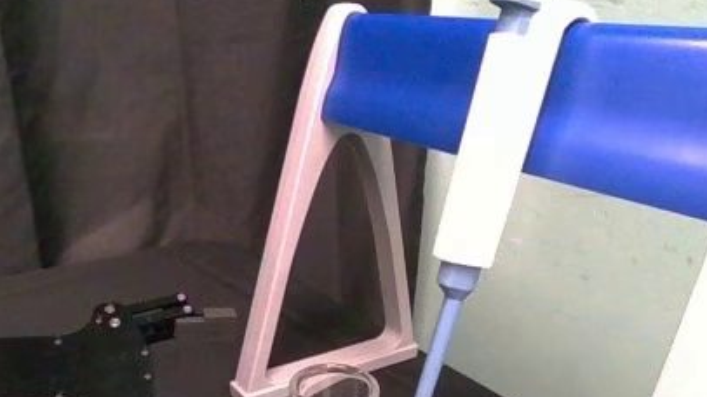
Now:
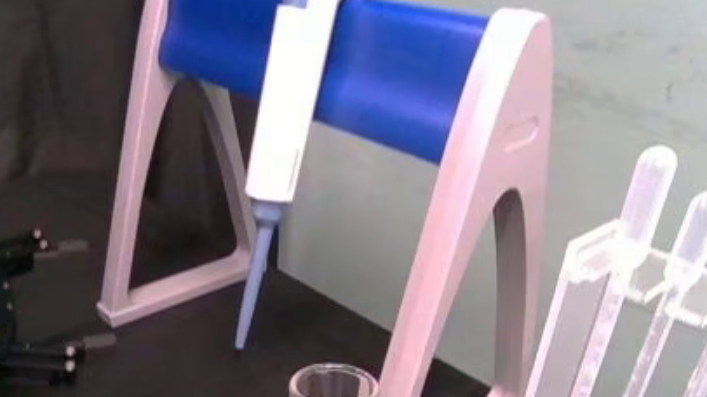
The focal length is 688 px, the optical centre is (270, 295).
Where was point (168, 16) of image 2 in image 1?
[336, 66]
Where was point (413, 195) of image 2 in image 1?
[574, 284]
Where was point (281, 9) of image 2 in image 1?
[493, 37]
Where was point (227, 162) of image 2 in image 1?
[383, 232]
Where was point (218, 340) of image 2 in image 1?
out of view
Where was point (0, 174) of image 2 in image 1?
[133, 244]
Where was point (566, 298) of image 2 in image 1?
out of view
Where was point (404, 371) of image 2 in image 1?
out of view
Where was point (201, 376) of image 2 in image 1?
out of view
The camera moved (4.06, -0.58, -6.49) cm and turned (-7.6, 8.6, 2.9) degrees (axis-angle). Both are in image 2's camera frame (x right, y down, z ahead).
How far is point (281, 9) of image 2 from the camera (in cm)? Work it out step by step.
In image 1: (493, 37)
Lens distortion: small
With the camera's turn undone = (493, 37) rotated by (7.6, -8.6, -2.9) degrees = (378, -70)
Shift in x = 378 - 281 = 97 px
Pixels from centre = 378 - 270 = 108 px
Depth = (focal length * move right - pixels from centre * move ahead) / shift = (688 * 4.06 - 108 * (-6.49)) / 97 = (2793.28 - (-700.92)) / 97 = 3494.2 / 97 = 36.0 cm
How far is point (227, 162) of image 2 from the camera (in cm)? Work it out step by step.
In image 1: (383, 232)
Lens distortion: small
With the camera's turn undone = (383, 232) rotated by (7.6, -8.6, -2.9) degrees = (274, 136)
Shift in x = 274 - 227 = 47 px
Pixels from centre = 274 - 270 = 4 px
Depth = (focal length * move right - pixels from centre * move ahead) / shift = (688 * 4.06 - 4 * (-6.49)) / 47 = (2793.28 - (-25.96)) / 47 = 2819.24 / 47 = 60.0 cm
